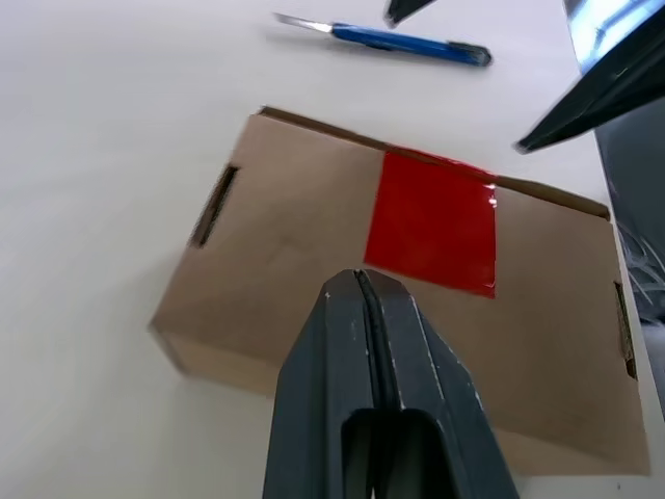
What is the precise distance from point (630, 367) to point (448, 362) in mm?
87

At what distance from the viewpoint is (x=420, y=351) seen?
6.2 centimetres

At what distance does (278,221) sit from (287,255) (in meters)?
0.011

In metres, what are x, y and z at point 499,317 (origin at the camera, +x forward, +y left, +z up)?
(0.113, -0.046, -0.019)

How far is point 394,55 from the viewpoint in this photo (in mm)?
259

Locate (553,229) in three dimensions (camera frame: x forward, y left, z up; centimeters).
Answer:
(13.4, -7.3, 0.7)

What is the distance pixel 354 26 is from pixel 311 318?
0.238 metres

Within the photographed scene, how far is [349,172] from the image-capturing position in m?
0.132

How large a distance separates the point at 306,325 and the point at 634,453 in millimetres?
95

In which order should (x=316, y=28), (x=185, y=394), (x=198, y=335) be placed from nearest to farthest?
1. (x=198, y=335)
2. (x=185, y=394)
3. (x=316, y=28)

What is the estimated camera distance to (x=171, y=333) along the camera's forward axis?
0.101 meters

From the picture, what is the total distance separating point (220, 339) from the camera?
0.331ft

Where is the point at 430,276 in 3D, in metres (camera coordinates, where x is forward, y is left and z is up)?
(0.119, -0.028, -0.007)

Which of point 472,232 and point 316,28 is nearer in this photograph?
point 472,232

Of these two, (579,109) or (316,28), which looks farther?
(316,28)

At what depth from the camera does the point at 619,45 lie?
0.119 metres

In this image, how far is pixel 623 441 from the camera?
0.341 ft

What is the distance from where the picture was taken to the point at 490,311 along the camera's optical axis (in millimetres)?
114

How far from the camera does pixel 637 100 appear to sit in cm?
11.3

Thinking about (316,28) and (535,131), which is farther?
(316,28)

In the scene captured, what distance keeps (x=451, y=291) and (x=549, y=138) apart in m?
0.056

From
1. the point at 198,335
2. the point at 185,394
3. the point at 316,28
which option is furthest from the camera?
the point at 316,28
